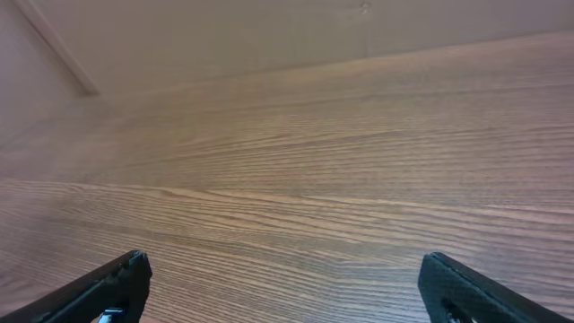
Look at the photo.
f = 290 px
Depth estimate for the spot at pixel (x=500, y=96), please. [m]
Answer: approximately 0.376 metres
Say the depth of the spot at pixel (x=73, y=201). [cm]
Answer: approximately 46.9 centimetres
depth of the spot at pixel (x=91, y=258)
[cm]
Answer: approximately 35.3 centimetres
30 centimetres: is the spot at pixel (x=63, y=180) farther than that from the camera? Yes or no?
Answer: yes
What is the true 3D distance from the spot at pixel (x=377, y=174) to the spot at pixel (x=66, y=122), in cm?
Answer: approximately 86.3 centimetres
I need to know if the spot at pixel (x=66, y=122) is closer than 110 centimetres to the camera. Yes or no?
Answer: yes
